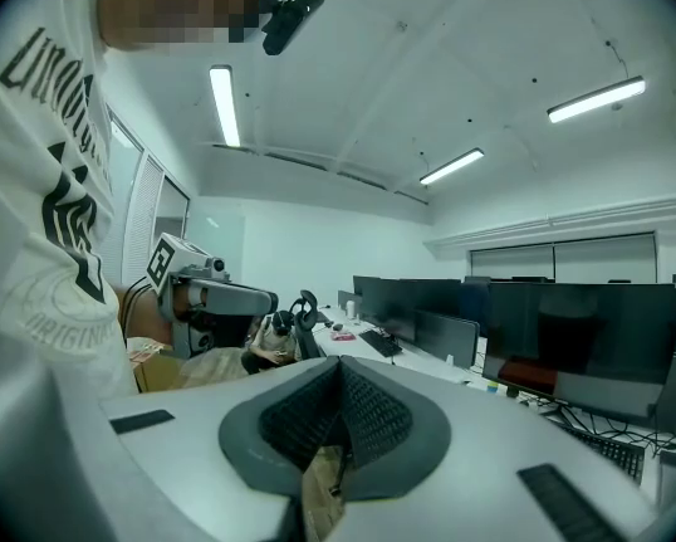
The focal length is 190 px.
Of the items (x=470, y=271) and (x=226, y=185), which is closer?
(x=226, y=185)

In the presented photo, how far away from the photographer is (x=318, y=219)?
11.511 feet

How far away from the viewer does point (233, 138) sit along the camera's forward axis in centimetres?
188.4

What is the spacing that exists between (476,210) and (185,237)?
18.092 ft

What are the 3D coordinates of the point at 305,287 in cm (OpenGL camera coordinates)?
(-56.9, -29.3, -334.0)

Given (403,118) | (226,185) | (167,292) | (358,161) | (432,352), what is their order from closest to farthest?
1. (167,292)
2. (432,352)
3. (403,118)
4. (226,185)
5. (358,161)

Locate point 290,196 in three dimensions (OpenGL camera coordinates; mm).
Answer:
(-890, 1393, -3366)

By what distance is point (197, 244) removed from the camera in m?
2.639

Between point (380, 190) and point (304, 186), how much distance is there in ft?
5.780

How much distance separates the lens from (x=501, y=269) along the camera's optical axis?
3.157 m

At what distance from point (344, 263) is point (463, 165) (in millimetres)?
2591

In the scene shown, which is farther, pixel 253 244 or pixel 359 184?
pixel 359 184

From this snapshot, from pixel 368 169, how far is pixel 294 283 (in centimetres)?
285.0

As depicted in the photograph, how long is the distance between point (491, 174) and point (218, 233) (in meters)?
5.269

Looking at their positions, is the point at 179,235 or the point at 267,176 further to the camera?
the point at 267,176

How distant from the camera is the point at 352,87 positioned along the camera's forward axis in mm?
1827

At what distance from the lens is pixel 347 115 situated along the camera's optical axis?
2.340 metres

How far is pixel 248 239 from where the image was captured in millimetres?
3043

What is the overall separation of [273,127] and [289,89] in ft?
2.830

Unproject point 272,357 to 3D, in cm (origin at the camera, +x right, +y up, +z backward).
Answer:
(-59.9, -79.2, -160.1)

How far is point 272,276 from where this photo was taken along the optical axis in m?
3.152

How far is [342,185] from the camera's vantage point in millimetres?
3781

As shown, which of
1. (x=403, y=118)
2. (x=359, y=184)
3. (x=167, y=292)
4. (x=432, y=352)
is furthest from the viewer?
(x=359, y=184)
